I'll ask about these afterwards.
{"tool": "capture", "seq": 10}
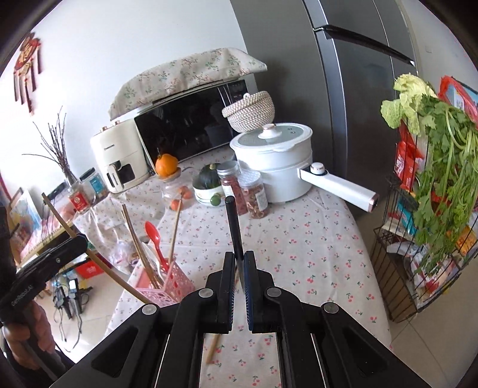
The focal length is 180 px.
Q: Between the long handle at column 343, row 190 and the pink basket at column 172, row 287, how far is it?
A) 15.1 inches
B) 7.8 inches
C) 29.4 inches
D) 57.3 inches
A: A) 15.1 inches
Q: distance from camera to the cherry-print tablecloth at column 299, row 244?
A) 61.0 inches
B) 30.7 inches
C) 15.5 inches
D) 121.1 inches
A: C) 15.5 inches
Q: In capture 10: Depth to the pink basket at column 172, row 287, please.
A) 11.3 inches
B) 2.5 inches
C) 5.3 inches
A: A) 11.3 inches
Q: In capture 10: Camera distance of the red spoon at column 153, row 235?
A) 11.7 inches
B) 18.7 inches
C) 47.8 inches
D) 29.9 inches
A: A) 11.7 inches
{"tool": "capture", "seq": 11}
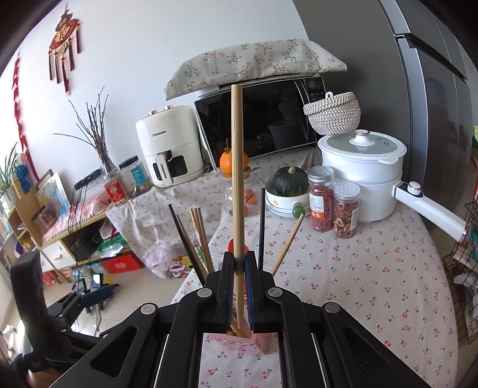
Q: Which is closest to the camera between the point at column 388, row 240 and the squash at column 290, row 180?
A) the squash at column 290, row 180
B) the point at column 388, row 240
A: B) the point at column 388, row 240
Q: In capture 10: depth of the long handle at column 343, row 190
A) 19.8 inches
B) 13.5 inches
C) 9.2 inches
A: B) 13.5 inches
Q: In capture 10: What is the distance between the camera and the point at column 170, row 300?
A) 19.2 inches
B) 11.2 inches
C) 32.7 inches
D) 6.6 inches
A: B) 11.2 inches
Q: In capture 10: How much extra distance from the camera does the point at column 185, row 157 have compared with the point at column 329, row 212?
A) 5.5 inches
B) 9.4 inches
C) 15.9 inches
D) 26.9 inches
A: B) 9.4 inches
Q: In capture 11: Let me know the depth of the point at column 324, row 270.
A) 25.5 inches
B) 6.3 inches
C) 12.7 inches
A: C) 12.7 inches
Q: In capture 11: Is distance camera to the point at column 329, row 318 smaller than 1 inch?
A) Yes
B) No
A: B) No
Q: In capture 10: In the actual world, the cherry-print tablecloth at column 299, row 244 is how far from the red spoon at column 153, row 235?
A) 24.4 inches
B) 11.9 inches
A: B) 11.9 inches
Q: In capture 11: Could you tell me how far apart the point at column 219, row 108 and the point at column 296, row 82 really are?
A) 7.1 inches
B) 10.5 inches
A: B) 10.5 inches
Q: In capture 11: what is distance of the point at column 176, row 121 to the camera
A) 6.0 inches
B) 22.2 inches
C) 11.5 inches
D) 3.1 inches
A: B) 22.2 inches
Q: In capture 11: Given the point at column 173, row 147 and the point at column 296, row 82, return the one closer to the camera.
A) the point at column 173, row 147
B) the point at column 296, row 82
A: B) the point at column 296, row 82
